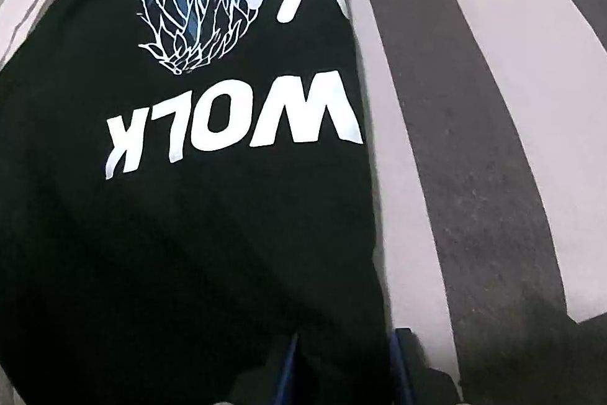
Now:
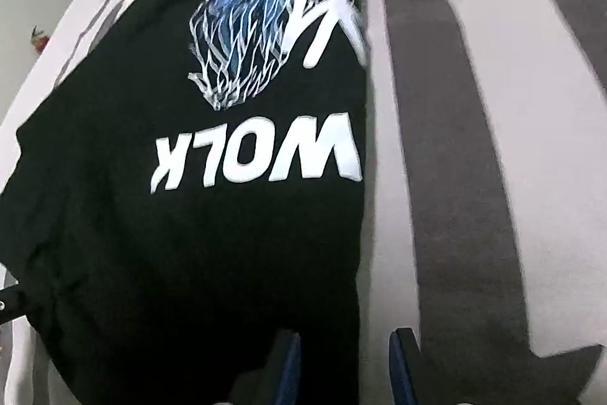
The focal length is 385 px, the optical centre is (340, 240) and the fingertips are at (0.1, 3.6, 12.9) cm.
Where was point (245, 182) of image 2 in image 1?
[221, 150]
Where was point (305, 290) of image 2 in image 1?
[307, 273]
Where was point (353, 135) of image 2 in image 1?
[347, 94]
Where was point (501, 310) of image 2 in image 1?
[535, 276]
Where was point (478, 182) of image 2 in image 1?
[491, 140]
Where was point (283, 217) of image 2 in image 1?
[273, 187]
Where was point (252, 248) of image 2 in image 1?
[235, 231]
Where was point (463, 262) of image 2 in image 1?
[486, 226]
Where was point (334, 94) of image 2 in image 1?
[319, 50]
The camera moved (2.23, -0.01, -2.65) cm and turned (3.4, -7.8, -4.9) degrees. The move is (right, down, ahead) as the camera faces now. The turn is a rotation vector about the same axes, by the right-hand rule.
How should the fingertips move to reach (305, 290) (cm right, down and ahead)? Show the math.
Same point in image 1: (307, 273)
Lens distortion: small
With the camera's turn undone = (307, 273) rotated by (-3.4, 7.8, 4.9) degrees = (356, 295)
Parallax in x = 356 - 305 = 51 px
Pixels from centre = 356 - 340 = 16 px
Depth = (focal length * move right - pixels from centre * move ahead) / parallax = (385 * 2.23 - 16 * (-2.65)) / 51 = (858.55 - (-42.4)) / 51 = 900.95 / 51 = 17.7 cm
Right of the camera = (x - centre x) * depth / focal length = (305 - 340) * 17.7 / 385 = -1.6 cm
Down from the camera = (y - centre y) * depth / focal length = (290 - 240) * 17.7 / 385 = 2.3 cm
From the fingertips = (right, down, depth) - fingertips = (-1.6, 2.3, 17.7) - (0.1, 3.6, 12.9) = (-1.7, -1.3, 4.8) cm
Would the fingertips close on that exact spot? no
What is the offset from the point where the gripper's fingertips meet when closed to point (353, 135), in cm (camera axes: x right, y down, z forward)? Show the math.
Same point in image 1: (347, 94)
Lens distortion: small
With the camera's turn undone = (347, 94) rotated by (-3.4, 7.8, 4.9) degrees = (411, 121)
Parallax in x = 411 - 353 = 58 px
Pixels from centre = 411 - 340 = 71 px
Depth = (focal length * move right - pixels from centre * move ahead) / parallax = (385 * 2.23 - 71 * (-2.65)) / 58 = (858.55 - (-188.15)) / 58 = 1046.7 / 58 = 18.0 cm
Right of the camera: about 0.6 cm
Down from the camera: about -5.1 cm
From the fingertips = (right, down, depth) - fingertips = (0.6, -5.1, 18.0) - (0.1, 3.6, 12.9) = (0.5, -8.7, 5.1) cm
Would the fingertips close on that exact spot? no
